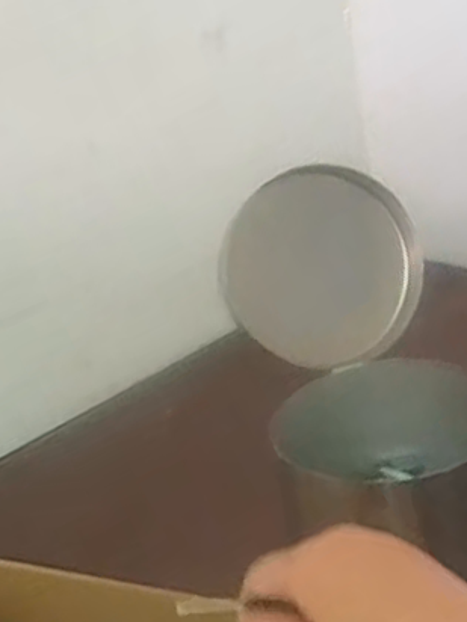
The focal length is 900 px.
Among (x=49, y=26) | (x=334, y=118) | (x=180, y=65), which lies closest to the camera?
(x=49, y=26)

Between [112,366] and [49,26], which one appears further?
[112,366]

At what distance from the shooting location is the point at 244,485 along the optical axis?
906mm

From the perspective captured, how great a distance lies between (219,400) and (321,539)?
1.563 ft

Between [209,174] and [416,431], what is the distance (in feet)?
1.437

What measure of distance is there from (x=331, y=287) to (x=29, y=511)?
0.421 metres

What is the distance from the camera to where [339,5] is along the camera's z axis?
1.042 metres

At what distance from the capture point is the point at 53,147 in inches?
34.77

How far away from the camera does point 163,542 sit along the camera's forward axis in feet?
3.018

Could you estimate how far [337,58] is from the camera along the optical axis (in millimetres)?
1060

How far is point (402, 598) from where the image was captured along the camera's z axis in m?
0.396

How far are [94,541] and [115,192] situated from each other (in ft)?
1.156

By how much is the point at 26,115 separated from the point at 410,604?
61.8 centimetres

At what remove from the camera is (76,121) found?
0.898 m

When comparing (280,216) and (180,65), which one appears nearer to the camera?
(280,216)

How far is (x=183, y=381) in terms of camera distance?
893mm

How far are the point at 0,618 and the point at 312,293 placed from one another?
30.8 centimetres

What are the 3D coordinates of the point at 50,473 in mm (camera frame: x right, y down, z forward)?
(-178, 159, 915)

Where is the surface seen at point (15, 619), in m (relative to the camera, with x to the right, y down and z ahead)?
(-0.145, 0.207, 0.634)

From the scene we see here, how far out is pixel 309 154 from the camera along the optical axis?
1.074 meters

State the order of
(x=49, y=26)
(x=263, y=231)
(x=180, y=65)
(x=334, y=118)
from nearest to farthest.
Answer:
(x=263, y=231)
(x=49, y=26)
(x=180, y=65)
(x=334, y=118)

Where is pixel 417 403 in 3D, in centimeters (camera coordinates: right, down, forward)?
(14.1, 7.1, 68.2)

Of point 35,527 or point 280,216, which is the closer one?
point 280,216
